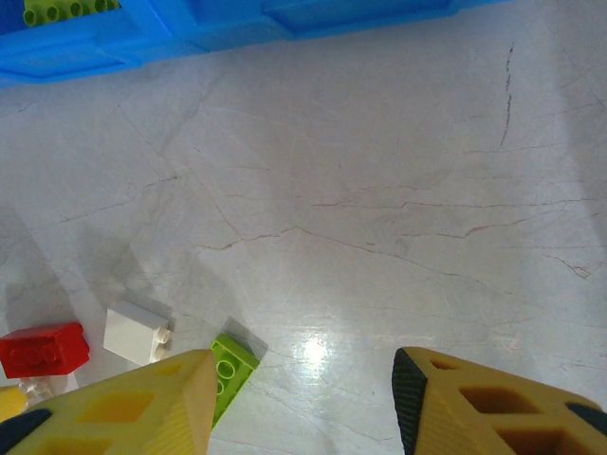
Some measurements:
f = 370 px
**Question:** Would panning the wrist camera slightly left bring the white lego seen at (137, 334) nearer the image centre?
[A] no
[B] yes
**Answer:** B

**Question:** Which side edge of the image does the green lego seen at (237, 364) fail to be nearer to than the red lego seen at (49, 350), right or left?
[A] left
[B] right
**Answer:** A

**Question:** Would swinging the camera right bring the white lego seen at (137, 334) closer to the middle of the image?
[A] yes
[B] no
**Answer:** B

**Question:** Suppose the red lego seen at (49, 350) is dragged straight away from the green lego seen at (237, 364). Which way does it move in the camera's view, right or left?
[A] right
[B] left
**Answer:** B

